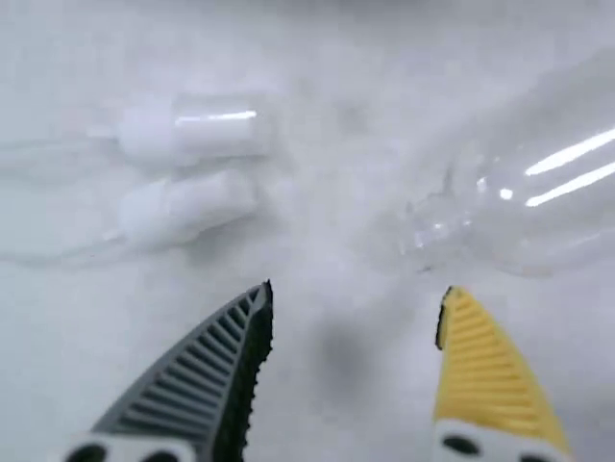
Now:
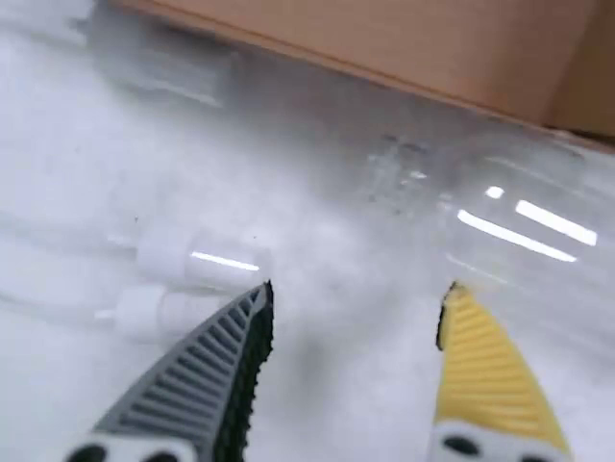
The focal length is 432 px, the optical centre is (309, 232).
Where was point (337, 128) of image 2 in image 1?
out of view
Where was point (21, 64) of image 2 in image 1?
out of view
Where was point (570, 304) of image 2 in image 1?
out of view
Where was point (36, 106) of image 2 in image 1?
out of view
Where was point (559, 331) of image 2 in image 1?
out of view
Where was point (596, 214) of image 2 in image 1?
out of view
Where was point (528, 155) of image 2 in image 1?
out of view
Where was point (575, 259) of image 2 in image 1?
out of view
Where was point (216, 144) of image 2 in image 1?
out of view
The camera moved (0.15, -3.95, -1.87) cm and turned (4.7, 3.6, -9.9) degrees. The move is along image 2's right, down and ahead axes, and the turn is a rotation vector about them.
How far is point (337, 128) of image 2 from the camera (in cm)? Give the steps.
In image 1: out of view, so can't triangulate
Depth ≈ 13.9 cm
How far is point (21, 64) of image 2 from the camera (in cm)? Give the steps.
In image 1: out of view, so can't triangulate
Depth ≈ 16.1 cm
